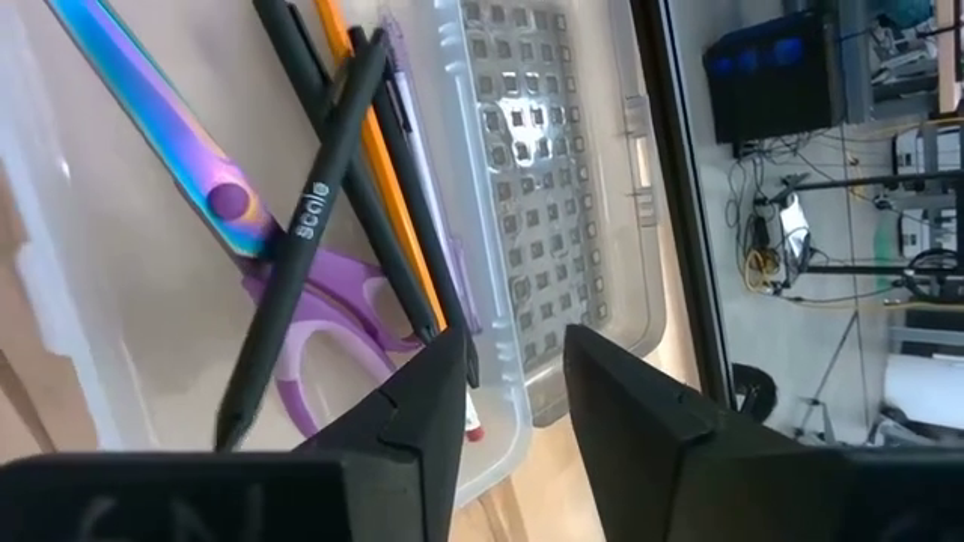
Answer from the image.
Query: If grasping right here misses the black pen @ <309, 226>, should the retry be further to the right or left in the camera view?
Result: left
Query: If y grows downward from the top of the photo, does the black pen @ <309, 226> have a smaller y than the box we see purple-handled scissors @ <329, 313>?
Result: yes
